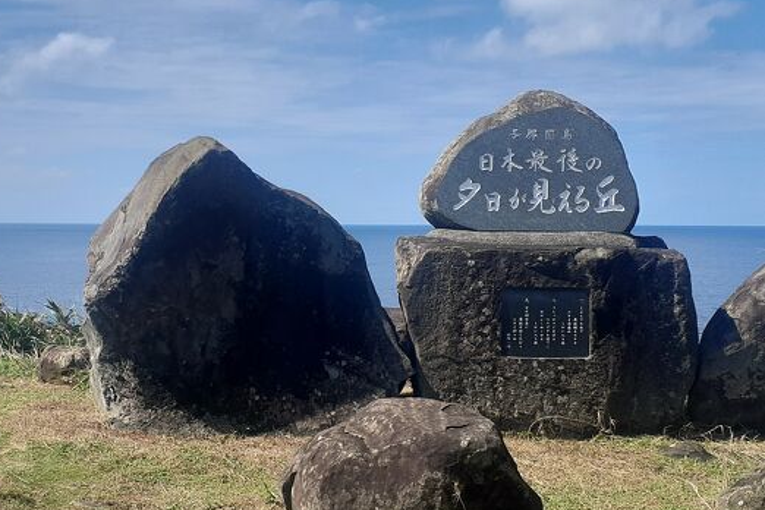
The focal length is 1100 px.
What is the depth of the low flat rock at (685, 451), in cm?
730.5
